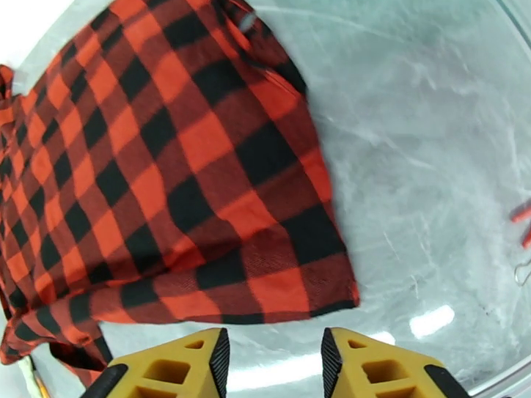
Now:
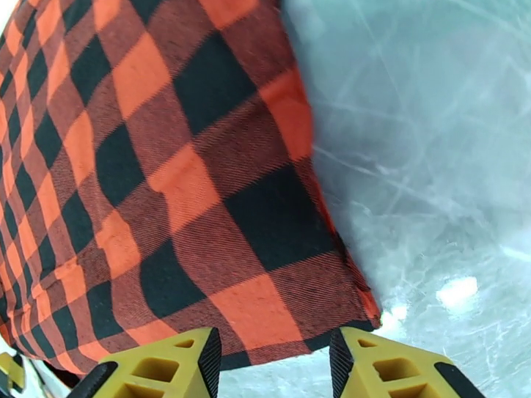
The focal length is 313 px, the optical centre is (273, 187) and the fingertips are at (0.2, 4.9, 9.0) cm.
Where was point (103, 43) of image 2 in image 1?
[170, 113]
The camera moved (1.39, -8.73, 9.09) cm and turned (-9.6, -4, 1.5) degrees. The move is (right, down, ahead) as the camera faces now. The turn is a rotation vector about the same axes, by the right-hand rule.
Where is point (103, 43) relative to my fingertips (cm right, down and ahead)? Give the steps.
In image 1: (170, 113)
Lens distortion: too large to triangulate
Depth ≈ 16.3 cm
Right of the camera ≈ -11.2 cm
Down from the camera ≈ -9.5 cm
From the fingertips = (right, down, depth) − fingertips = (-11.2, -9.5, 16.3) − (0.2, 4.9, 9.0) = (-11.4, -14.4, 7.3) cm
Between the fingers? no
